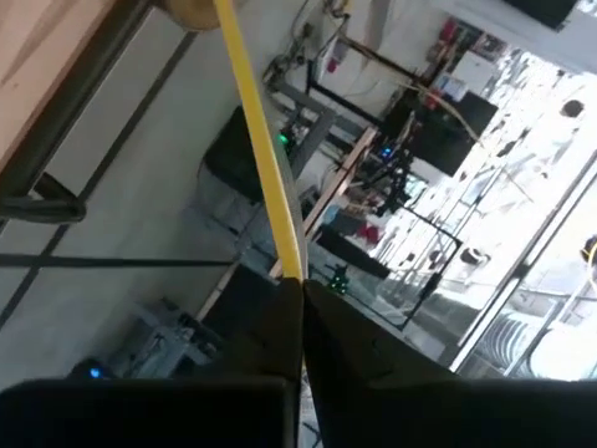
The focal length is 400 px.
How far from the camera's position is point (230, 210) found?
2990mm

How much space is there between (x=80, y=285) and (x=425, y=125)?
243.3cm

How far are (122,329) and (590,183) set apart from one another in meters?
3.958

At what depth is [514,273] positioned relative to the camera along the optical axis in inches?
142.48

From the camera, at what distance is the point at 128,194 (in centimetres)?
209.0

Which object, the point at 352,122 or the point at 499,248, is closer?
the point at 352,122

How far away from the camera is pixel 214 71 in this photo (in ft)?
7.247

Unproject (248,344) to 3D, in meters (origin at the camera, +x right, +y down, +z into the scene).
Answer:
(-0.009, 0.020, 0.069)

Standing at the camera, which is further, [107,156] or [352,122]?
[352,122]

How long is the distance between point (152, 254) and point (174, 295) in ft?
2.634

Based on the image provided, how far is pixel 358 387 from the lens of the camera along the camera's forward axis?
0.201 feet

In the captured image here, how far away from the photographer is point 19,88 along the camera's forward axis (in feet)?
0.974

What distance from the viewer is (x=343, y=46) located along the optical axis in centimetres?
345.3

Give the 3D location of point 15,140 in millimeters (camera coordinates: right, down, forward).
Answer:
(-237, -71, 318)

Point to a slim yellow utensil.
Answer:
[261,148]

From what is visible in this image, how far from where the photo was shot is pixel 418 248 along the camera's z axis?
3.871 meters

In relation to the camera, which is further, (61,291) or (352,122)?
(352,122)

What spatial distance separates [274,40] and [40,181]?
2620 mm
